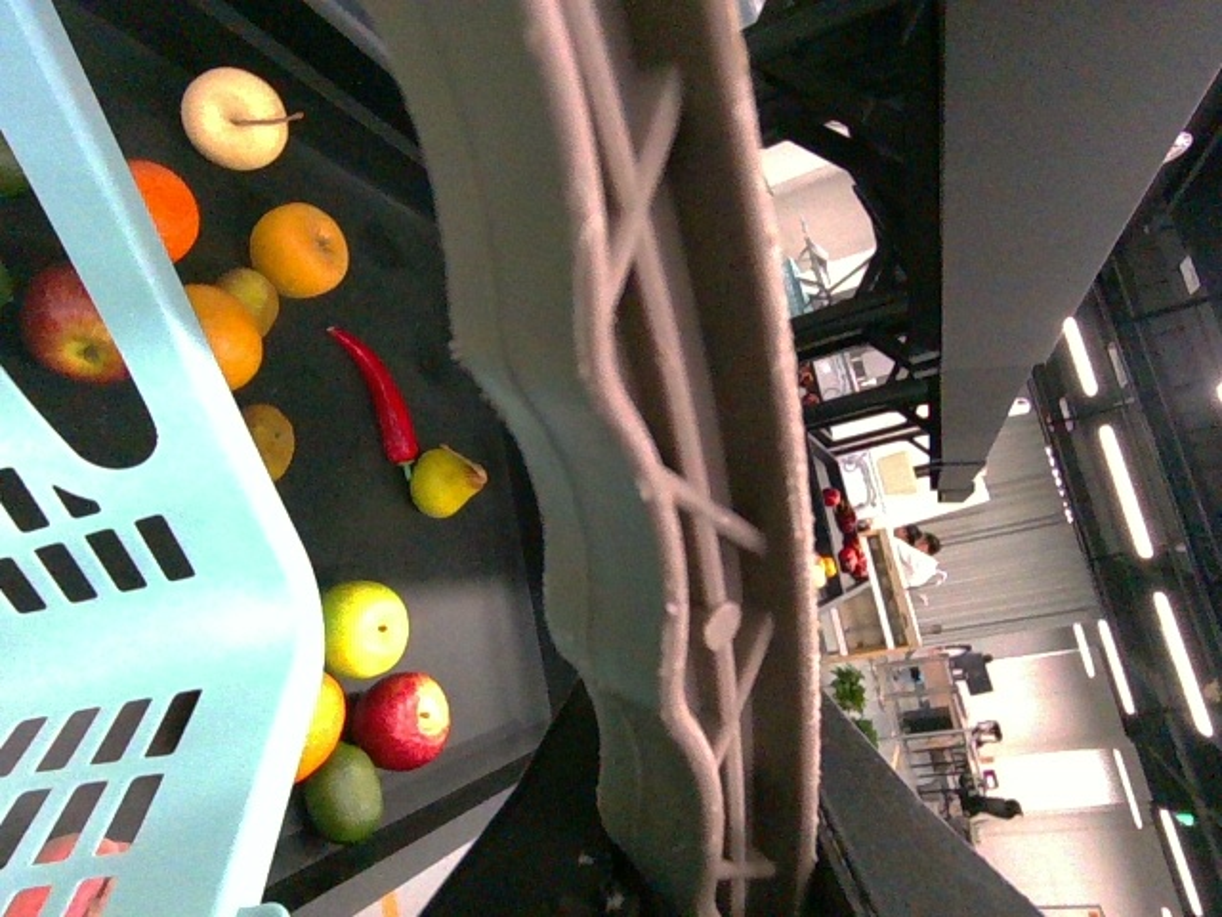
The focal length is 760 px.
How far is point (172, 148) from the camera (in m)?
0.598
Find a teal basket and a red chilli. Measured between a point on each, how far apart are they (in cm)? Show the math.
Teal basket: at (163, 621), depth ~ 24.1 cm
Red chilli: at (401, 447), depth ~ 75.3 cm
Gap across the image ~ 9.3 cm
Depth gap = 75.3 - 24.1 = 51.2 cm
Total distance = sqrt(gap across the image**2 + depth gap**2) = sqrt(9.3**2 + 51.2**2) = 52.0 cm
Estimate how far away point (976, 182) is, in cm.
39.2
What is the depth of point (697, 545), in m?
0.064
